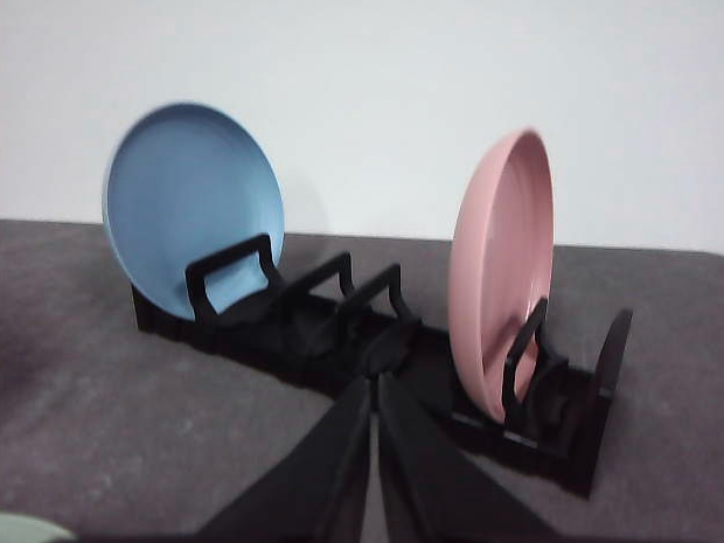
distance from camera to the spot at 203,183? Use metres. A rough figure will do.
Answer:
0.51 metres
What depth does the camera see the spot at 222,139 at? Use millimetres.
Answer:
518 millimetres
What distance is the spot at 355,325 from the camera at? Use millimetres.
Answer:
471 millimetres
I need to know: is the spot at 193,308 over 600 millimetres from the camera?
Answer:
no
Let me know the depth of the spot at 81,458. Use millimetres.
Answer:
349 millimetres
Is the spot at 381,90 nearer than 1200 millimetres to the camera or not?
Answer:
yes
